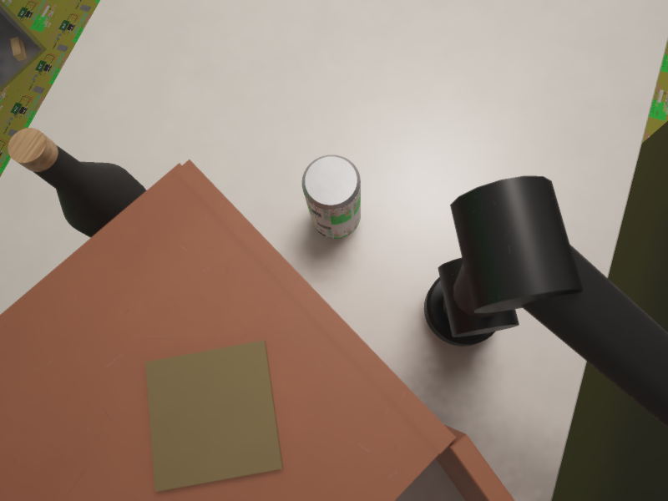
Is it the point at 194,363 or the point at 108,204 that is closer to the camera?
the point at 194,363

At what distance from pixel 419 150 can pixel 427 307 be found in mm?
224

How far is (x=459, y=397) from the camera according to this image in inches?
24.56

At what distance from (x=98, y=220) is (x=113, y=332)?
0.169 metres

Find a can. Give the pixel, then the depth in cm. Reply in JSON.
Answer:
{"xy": [333, 195], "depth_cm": 56.9}

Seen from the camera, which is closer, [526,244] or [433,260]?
[526,244]

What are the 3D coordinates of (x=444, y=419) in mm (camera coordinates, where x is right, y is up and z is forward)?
(132, -202, 618)

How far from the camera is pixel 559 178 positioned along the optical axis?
2.261ft

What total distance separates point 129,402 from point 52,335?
7.5cm

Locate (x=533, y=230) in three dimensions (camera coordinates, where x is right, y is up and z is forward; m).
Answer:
(0.124, 0.013, 0.321)

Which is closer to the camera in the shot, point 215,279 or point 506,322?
point 215,279

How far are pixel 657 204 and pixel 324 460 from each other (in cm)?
123.0

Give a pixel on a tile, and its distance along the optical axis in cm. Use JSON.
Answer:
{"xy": [212, 416], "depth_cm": 34.0}

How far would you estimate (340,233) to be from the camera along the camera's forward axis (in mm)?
658

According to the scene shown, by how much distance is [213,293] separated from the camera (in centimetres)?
36.5

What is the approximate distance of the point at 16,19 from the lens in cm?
168.0

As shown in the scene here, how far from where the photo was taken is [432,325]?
61.7 cm

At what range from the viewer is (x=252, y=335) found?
356 mm

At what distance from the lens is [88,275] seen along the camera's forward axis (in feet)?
1.225
